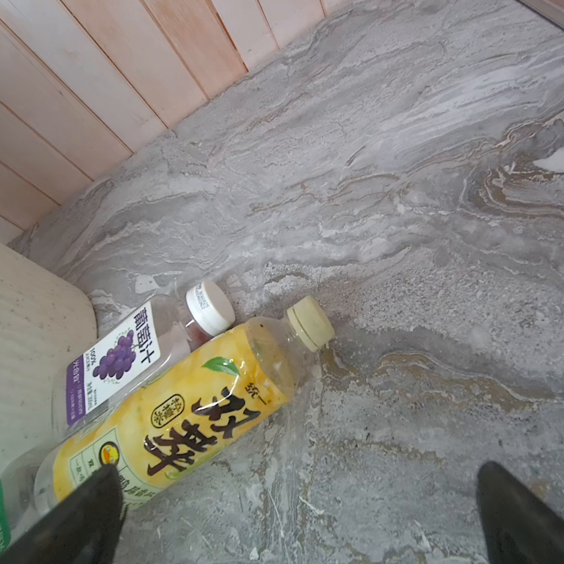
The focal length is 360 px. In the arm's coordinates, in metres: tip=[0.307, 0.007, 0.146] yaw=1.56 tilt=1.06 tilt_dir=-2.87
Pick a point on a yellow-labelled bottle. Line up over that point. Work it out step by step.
Yellow-labelled bottle: pixel (242, 375)
Spot straight below the gripper: (398, 490)
Error right in the image: about -0.069 m
Error up in the image: about 0.054 m
Image right, in the arm's axes = (cos(yaw), sin(yaw)) = (cos(1.56), sin(1.56)) = (0.011, 1.000)
Image up, in the arm's axes = (-sin(yaw), cos(yaw)) = (-1.000, 0.011)
Move = error right * image right + error up * image up = -0.069 * (0.011, 1.000) + 0.054 * (-1.000, 0.011) = (-0.055, -0.068) m
Target = tip + move = (0.307, 0.007) + (-0.055, -0.068) = (0.252, -0.061) m
Distance to move = sqrt((-0.055)^2 + (-0.068)^2) = 0.087 m
Lined up to begin with (within 0.02 m)? 0.087 >= 0.02, so no
